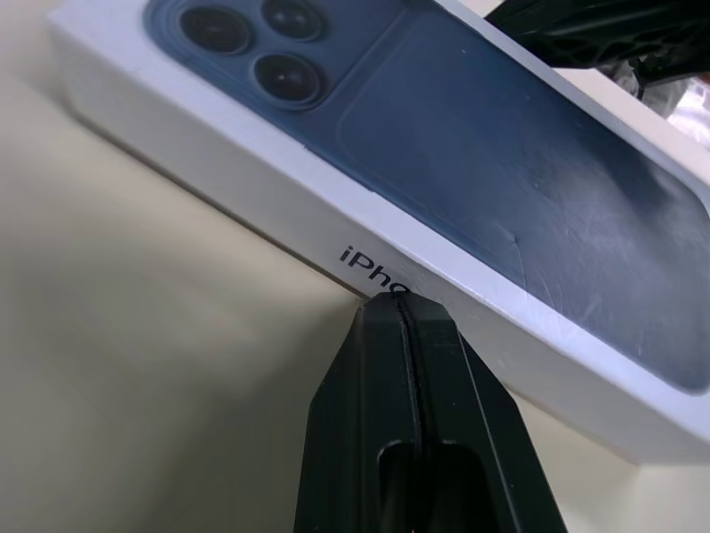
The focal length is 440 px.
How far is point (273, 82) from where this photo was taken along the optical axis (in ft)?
0.284

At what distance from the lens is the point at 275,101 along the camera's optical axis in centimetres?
8.5

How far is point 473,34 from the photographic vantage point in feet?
0.400

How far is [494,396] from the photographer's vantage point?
0.064 meters

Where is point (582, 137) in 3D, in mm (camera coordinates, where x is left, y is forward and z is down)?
(-64, 122, -37)

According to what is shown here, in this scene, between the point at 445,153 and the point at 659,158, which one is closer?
the point at 445,153

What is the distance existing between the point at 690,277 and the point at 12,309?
0.153 m

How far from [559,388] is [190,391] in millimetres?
77

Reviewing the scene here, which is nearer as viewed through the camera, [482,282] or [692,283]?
[482,282]

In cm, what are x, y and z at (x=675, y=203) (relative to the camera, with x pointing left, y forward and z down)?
(-9.4, 12.6, -1.9)

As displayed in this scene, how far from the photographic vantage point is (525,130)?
0.370ft

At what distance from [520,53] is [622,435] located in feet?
0.358

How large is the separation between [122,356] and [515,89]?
0.116 meters

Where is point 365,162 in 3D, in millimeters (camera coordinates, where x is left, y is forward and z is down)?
(-2, 87, -21)

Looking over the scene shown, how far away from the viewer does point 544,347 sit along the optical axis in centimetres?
8.6

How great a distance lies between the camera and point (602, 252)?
4.06 inches

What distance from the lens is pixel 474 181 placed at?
0.097 metres

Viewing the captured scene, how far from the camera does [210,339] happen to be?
0.086m

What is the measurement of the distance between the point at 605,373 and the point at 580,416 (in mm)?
23

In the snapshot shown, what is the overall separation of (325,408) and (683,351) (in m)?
0.087
